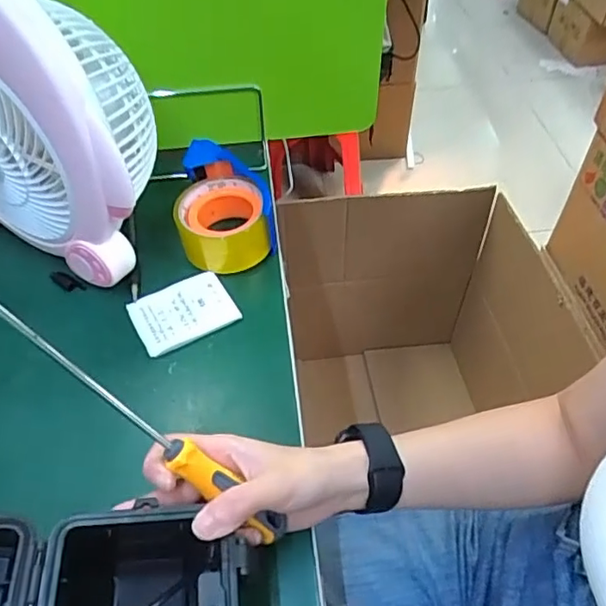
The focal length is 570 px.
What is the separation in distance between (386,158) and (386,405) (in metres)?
0.69

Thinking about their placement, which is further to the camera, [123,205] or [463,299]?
[463,299]

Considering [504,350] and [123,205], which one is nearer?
[123,205]

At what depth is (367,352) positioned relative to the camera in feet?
4.18

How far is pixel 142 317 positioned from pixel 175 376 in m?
0.07

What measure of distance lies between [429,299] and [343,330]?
0.19 m

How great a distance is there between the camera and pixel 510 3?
2.10 m

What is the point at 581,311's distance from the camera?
1046 millimetres

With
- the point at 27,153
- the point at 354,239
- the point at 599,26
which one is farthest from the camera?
the point at 599,26

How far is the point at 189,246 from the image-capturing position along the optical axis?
20.91 inches

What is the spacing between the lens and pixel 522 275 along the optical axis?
1127 mm

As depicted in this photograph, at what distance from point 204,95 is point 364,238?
0.47 metres

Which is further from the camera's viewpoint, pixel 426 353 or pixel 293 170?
pixel 293 170

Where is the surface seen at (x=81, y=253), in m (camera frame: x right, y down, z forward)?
(-0.198, -0.044, 0.504)

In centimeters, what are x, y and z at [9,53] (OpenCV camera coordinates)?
(-20.2, -17.1, 38.9)

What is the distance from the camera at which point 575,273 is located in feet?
3.38

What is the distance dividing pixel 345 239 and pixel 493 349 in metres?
0.46

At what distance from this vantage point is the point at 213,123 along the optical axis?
2.232 ft

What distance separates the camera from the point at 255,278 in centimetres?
53.6

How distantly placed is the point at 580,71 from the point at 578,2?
22.1 centimetres

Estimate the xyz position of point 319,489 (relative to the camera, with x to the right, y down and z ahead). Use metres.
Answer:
(0.011, 0.121, 0.366)

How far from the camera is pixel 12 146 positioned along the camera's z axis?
453mm

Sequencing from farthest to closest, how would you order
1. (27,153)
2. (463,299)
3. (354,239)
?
(463,299) > (354,239) > (27,153)
